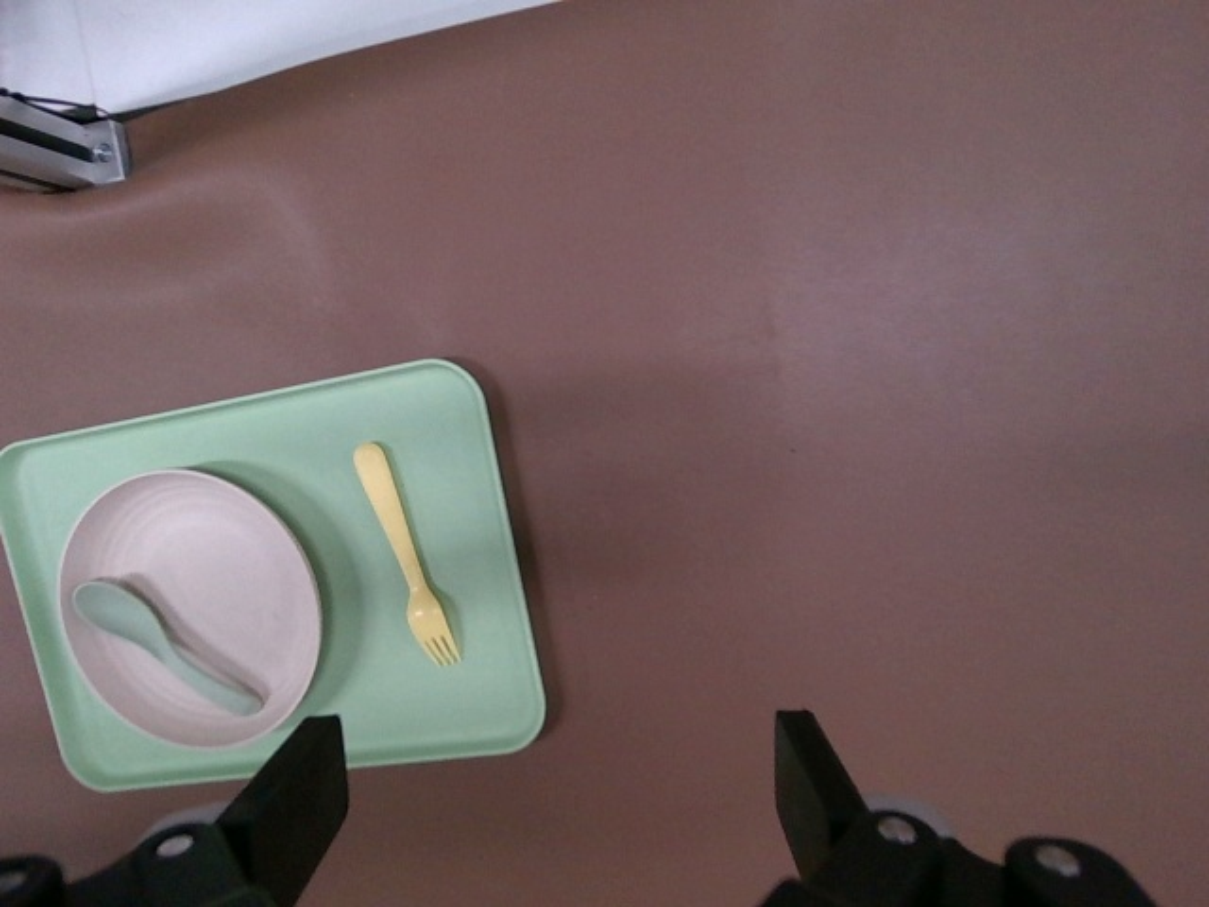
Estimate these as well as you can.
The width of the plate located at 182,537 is 18.7 cm.
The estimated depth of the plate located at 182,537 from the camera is 50.6 cm.
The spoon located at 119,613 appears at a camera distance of 50.5 cm.
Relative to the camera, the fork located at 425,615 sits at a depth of 48.5 cm.
